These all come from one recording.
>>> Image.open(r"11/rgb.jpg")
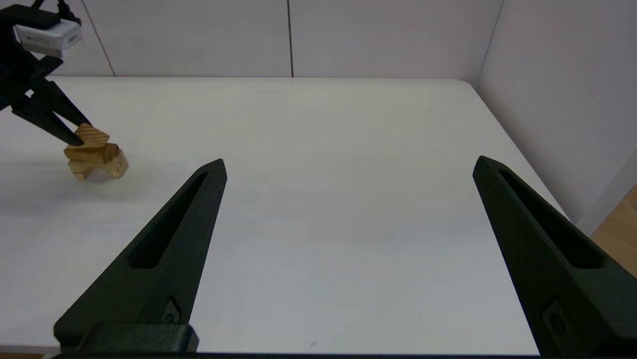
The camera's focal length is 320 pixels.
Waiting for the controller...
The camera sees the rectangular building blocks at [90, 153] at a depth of 405 mm.
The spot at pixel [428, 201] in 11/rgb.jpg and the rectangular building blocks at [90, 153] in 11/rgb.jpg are 430 mm apart.
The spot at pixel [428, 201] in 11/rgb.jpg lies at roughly 397 mm from the camera.
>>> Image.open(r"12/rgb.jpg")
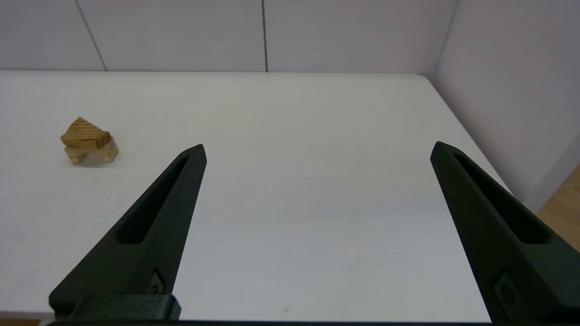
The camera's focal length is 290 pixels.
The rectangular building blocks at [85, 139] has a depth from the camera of 411 mm.
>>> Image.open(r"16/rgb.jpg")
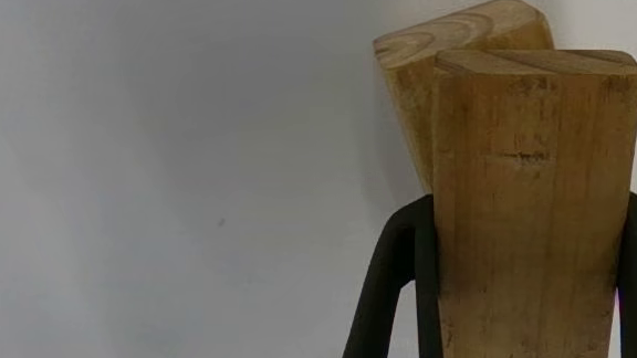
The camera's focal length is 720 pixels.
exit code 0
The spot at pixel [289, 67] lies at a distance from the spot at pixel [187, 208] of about 48 mm.
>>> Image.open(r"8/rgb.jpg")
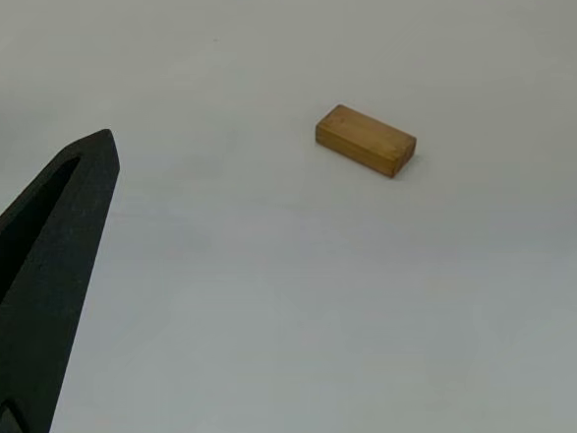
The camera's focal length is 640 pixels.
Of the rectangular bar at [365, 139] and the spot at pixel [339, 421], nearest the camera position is the spot at pixel [339, 421].
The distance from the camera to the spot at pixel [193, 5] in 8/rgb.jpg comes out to 542 mm.
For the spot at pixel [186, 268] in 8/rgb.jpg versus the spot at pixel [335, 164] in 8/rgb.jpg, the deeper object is the spot at pixel [335, 164] in 8/rgb.jpg.
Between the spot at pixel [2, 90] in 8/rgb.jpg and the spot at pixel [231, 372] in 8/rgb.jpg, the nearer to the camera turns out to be the spot at pixel [231, 372] in 8/rgb.jpg.
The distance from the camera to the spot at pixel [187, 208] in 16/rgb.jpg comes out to 205 mm.
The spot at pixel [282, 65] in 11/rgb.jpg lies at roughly 670 mm from the camera.
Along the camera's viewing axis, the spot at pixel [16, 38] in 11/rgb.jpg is 313 mm out.
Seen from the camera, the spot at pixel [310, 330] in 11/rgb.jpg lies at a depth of 277 mm.
